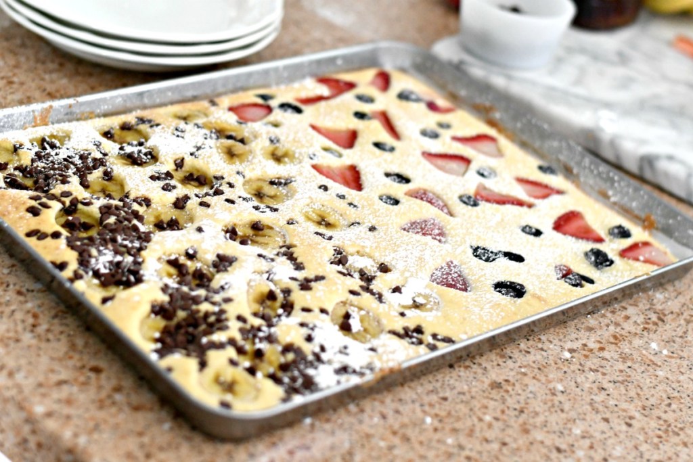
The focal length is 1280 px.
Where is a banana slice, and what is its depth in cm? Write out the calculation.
Location: (256, 235)
Endpoints: (224, 230), (286, 239)
Apparent size = √((286 - 224)² + (239 - 230)²) = 63 px
Actual size ≈ 3.2 cm
Distance = focal length × actual size / apparent size = 1280 × 3.2 / 63 = 65.0 cm
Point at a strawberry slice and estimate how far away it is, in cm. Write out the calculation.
Location: (331, 88)
Endpoints: (298, 102), (352, 82)
Apparent size = √((352 - 298)² + (102 - 82)²) = 58 px
Actual size ≈ 3.6 cm
Distance = focal length × actual size / apparent size = 1280 × 3.6 / 58 = 79.4 cm
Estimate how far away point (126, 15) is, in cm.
77.2
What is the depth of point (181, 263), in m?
0.60
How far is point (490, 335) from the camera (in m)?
0.60
